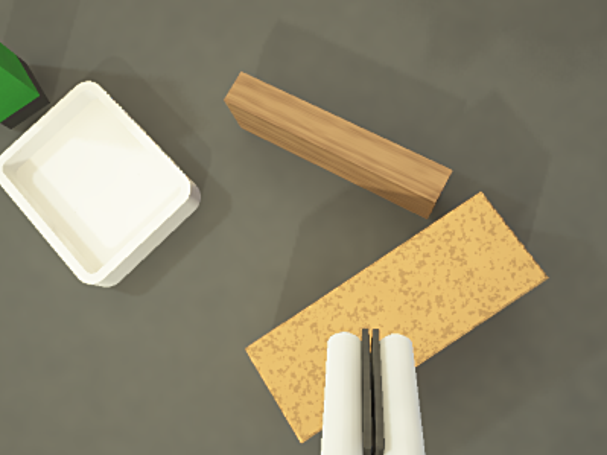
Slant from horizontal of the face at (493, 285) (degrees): 0 degrees
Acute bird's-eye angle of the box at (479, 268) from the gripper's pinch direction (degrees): 35 degrees
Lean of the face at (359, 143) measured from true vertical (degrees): 90 degrees
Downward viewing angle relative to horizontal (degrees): 74 degrees
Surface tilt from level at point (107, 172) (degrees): 0 degrees
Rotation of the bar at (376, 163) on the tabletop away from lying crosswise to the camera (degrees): 29 degrees
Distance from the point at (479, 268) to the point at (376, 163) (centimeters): 5 cm
